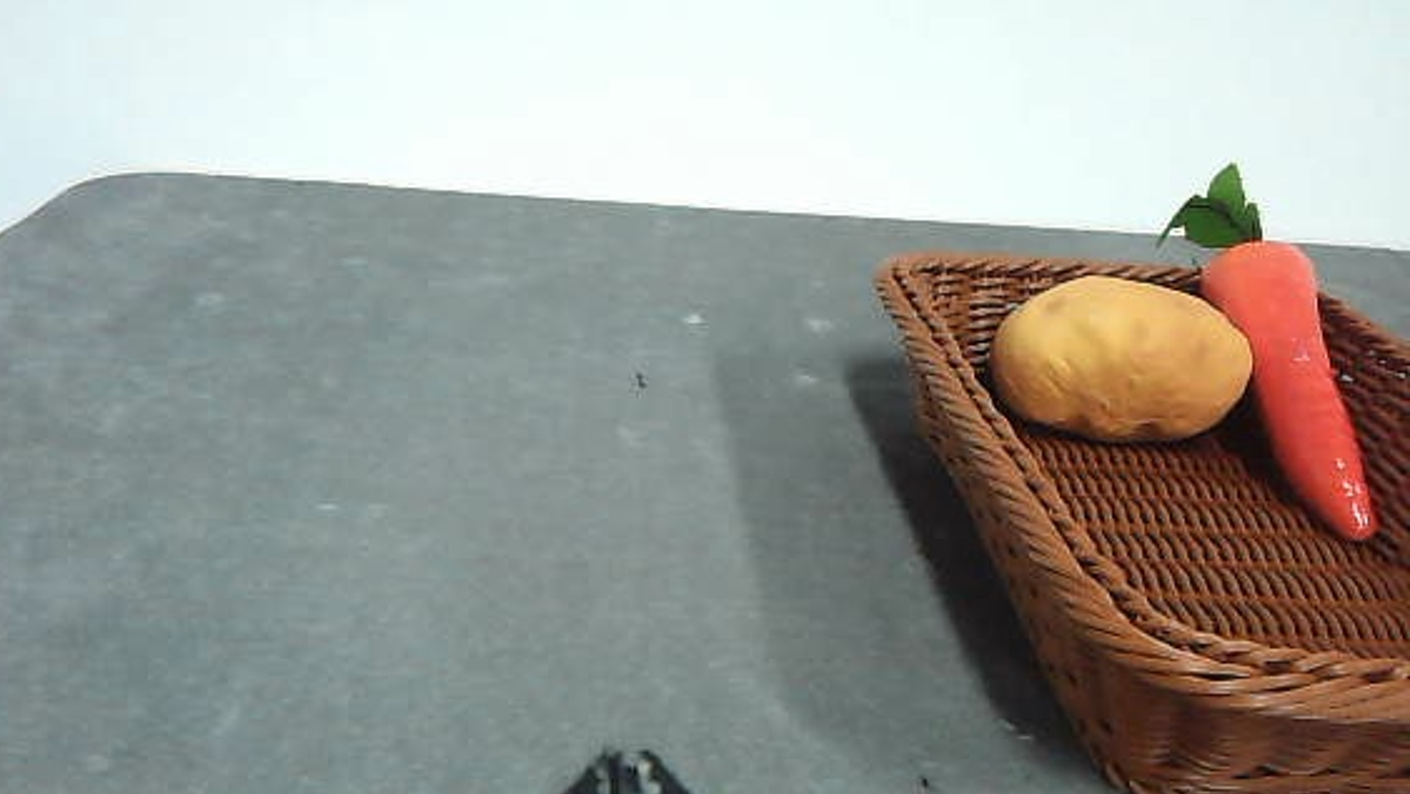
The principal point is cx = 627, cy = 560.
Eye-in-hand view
**In the camera's frame, with x right, y down, z forward, what is the (x, y, z) position of the carrot in m?**
(0.248, -0.110, 0.451)

**Report x, y, z in m for the potato, relative to the camera, with axes x right, y down, z forward.**
(0.181, -0.076, 0.431)

